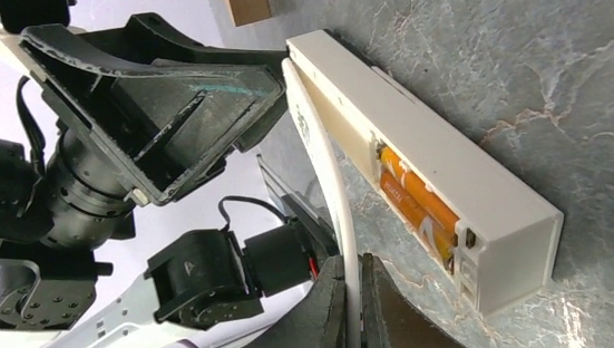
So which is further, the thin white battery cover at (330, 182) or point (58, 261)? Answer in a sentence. Ranking the thin white battery cover at (330, 182) and point (58, 261) by depth, the farther comes out as point (58, 261).
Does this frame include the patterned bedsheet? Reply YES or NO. NO
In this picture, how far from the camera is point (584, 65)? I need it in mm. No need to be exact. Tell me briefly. The range from the camera to point (584, 65) is 90 mm.
